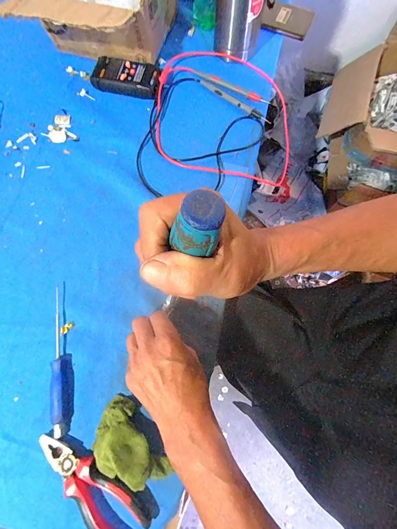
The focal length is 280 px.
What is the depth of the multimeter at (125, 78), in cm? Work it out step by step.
Edges: (92, 72), (158, 84)
Physical size ~ 11.7 cm
Size in the image = sqrt((158 - 92)**2 + (84 - 72)**2) = 67 px
Distance from the camera = focal length * physical size / size in the image = 280 * 11.7 / 67 = 48.9 cm
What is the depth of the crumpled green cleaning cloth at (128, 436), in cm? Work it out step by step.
Edges: (116, 394), (161, 479)
Physical size ~ 11.5 cm
Size in the image = sqrt((161 - 116)**2 + (479 - 394)**2) = 96 px
Distance from the camera = focal length * physical size / size in the image = 280 * 11.5 / 96 = 33.5 cm
